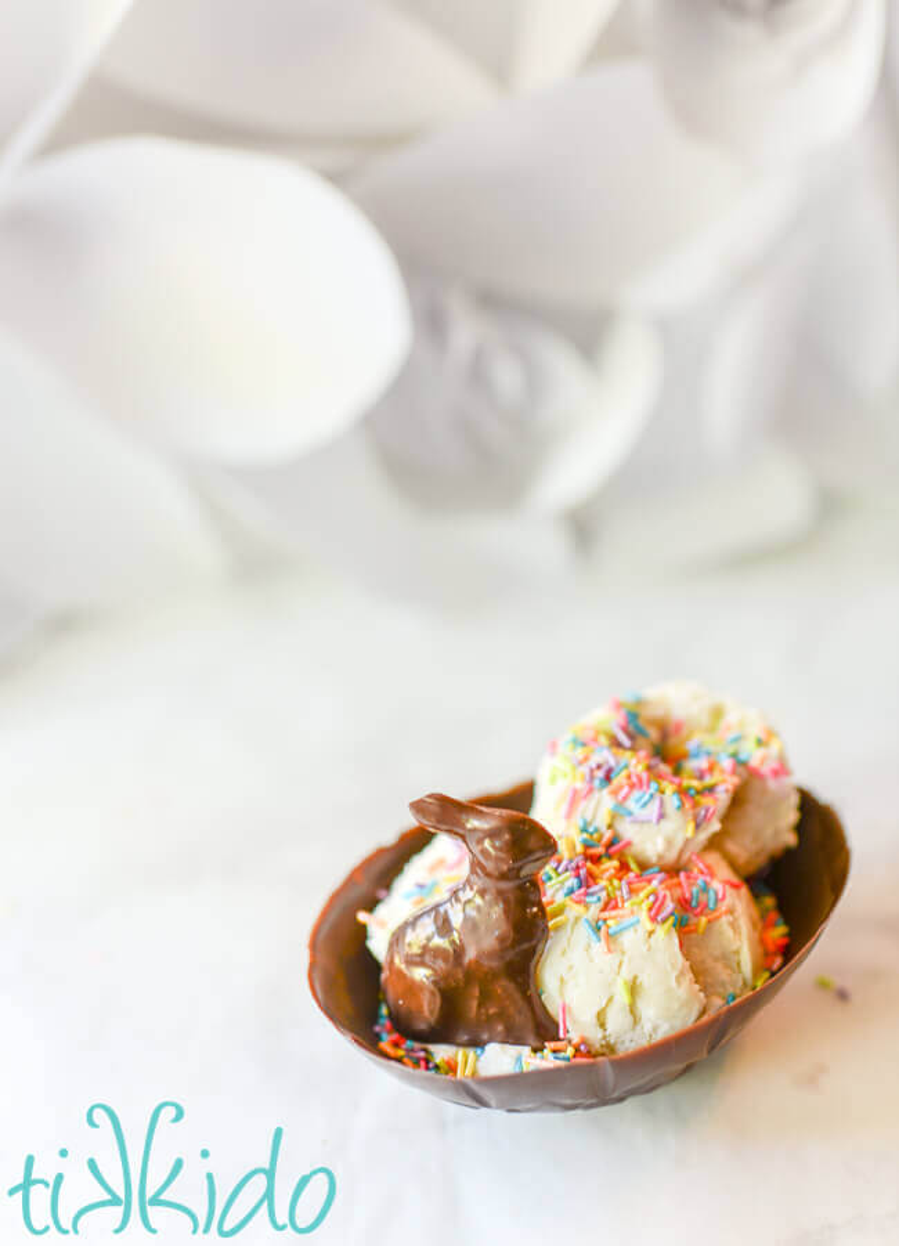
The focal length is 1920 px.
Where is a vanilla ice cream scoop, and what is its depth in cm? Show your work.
Pixel: (672, 777)
Edges: (540, 764), (797, 797)
Span in pixels = √((797 - 540)² + (797 - 764)²) = 259 px
Actual span ≈ 6.0 cm
Depth = focal length × actual span / span in pixels = 1920 × 6.0 / 259 = 44.5 cm
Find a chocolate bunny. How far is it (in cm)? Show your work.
Pixel: (475, 935)
Edges: (458, 1043), (497, 811)
Span in pixels = √((497 - 458)² + (1043 - 811)²) = 235 px
Actual span ≈ 5.0 cm
Depth = focal length × actual span / span in pixels = 1920 × 5.0 / 235 = 40.9 cm
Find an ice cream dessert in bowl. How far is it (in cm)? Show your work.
Pixel: (584, 912)
Edges: (339, 1028), (812, 800)
Span in pixels = √((812 - 339)² + (1028 - 800)²) = 525 px
Actual span ≈ 11.4 cm
Depth = focal length × actual span / span in pixels = 1920 × 11.4 / 525 = 41.7 cm
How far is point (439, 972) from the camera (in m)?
0.41
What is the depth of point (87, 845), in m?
0.55
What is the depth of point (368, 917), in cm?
43.9
